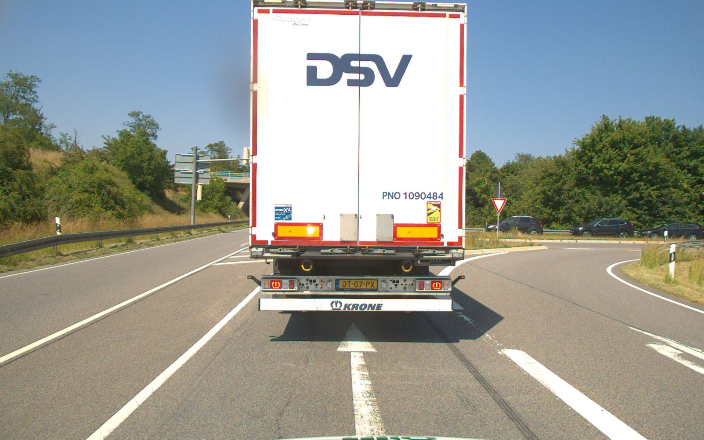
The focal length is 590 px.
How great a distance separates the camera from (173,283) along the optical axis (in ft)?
42.8

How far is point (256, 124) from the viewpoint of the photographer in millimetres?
6903

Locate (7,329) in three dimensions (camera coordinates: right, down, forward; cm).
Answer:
(-461, 142, 779)

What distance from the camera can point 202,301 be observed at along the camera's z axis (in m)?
10.5

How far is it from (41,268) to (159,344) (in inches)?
458

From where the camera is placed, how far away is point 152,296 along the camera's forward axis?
10.9 metres

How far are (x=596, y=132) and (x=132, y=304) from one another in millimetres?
50749

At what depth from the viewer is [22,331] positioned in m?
7.70

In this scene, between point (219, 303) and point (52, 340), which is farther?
point (219, 303)

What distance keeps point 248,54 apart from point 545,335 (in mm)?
5086

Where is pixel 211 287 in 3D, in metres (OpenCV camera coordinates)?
(-3.08, 1.42, 12.44)

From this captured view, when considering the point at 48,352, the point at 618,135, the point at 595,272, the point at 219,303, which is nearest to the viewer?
the point at 48,352

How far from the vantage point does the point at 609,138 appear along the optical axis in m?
51.1

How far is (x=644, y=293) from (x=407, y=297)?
6.77 metres

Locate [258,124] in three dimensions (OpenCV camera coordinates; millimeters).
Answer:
(-1166, -1032, 6944)

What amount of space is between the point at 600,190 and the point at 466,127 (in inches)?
1929

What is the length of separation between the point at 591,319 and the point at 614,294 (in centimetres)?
409

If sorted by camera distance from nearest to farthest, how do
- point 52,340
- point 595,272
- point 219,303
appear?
1. point 52,340
2. point 219,303
3. point 595,272

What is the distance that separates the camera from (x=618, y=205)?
50994 millimetres

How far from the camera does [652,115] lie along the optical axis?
5492cm

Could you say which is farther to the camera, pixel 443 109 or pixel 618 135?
pixel 618 135

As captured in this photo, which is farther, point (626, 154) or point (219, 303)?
point (626, 154)

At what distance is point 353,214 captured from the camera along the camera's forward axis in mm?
7232
